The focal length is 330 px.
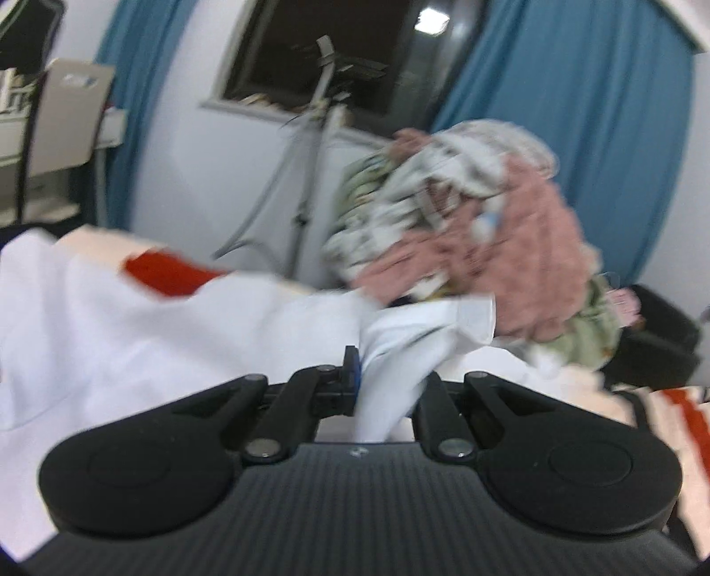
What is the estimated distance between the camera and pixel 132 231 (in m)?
1.383

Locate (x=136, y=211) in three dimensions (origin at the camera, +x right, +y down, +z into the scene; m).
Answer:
(-1.124, -0.317, 1.353)

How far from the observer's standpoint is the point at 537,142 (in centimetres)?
94.3

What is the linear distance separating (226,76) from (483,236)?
130.1 centimetres

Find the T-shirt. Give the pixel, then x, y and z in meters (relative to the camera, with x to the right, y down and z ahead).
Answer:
(133,328), at (-0.157, 0.037, 0.186)

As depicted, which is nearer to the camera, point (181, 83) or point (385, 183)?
point (385, 183)

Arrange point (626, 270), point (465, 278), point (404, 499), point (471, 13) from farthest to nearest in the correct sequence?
point (626, 270) → point (471, 13) → point (465, 278) → point (404, 499)

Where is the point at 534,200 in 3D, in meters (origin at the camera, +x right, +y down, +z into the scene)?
(0.466, -0.199, 0.779)

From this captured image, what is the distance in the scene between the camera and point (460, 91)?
113.4 centimetres

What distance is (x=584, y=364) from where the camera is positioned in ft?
2.756

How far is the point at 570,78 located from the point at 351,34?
40.71 inches

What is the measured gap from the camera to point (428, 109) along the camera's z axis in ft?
4.346

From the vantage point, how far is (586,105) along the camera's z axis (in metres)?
1.106

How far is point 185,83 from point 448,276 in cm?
140.9

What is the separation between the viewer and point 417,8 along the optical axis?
1.163 meters

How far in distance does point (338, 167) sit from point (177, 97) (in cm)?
87.1

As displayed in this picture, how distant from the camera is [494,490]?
0.044 m

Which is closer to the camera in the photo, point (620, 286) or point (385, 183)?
point (385, 183)
